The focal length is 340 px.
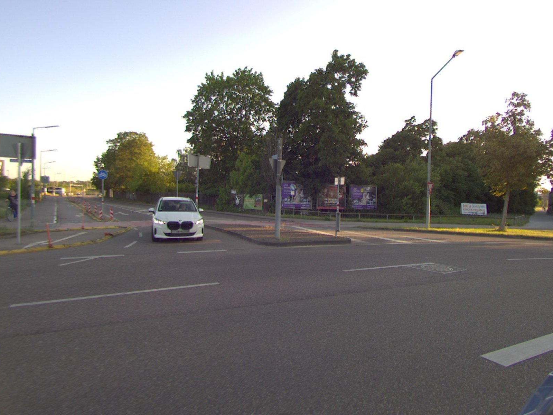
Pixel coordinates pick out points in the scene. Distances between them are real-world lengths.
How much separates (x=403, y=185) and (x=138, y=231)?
29.6 m

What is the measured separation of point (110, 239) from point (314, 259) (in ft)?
26.0

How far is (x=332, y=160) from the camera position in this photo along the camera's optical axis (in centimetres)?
3098

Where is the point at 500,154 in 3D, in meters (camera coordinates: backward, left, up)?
(-22.83, -15.20, 3.43)

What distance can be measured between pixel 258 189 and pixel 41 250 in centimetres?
2592

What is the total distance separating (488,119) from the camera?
23.6m

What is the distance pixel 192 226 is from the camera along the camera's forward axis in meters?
12.2

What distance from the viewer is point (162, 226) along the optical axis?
1201cm

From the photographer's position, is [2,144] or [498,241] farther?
[2,144]

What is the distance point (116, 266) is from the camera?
7.77 m

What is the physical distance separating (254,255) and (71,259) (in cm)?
456

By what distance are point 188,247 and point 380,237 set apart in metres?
8.71

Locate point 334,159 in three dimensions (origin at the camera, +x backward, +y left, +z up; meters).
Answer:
(-31.23, -5.33, 4.19)

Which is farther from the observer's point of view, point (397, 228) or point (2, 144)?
point (397, 228)

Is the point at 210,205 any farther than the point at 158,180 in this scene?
No

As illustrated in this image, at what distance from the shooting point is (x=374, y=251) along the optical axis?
34.9 feet

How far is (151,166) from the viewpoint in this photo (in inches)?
2325

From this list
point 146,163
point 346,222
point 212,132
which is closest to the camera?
point 346,222

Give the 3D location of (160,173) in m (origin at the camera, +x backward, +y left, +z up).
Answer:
(-60.17, 20.12, 5.67)

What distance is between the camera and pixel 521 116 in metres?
22.2

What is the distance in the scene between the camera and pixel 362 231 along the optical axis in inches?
733

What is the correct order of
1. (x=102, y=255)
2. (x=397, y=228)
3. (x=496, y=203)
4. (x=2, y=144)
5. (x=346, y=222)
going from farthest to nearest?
(x=496, y=203)
(x=346, y=222)
(x=397, y=228)
(x=2, y=144)
(x=102, y=255)

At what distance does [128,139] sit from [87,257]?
6629cm
